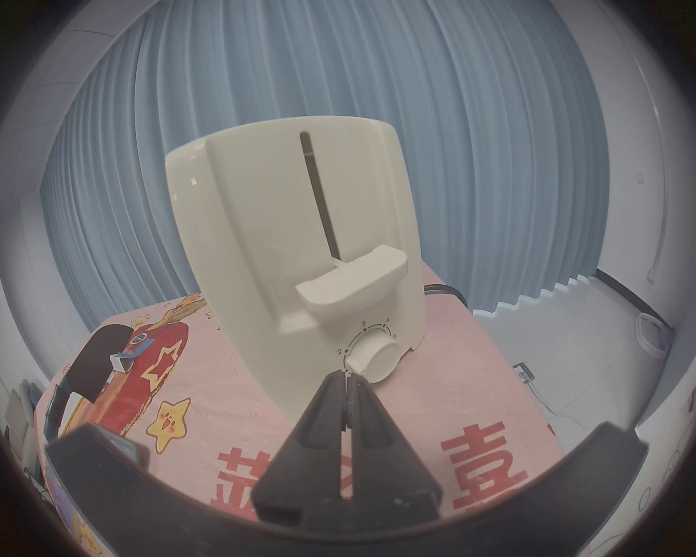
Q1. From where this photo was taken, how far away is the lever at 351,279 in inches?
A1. 2.9 inches.

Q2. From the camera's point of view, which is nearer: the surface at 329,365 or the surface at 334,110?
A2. The surface at 329,365.

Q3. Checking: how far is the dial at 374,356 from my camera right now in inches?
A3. 3.6 inches.

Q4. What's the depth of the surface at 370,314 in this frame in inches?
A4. 3.8 inches.

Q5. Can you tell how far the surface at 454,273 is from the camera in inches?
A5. 37.4 inches.

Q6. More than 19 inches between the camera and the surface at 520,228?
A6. Yes.

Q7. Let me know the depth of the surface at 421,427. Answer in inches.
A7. 3.6 inches.

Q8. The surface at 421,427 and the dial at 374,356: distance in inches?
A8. 2.3 inches.

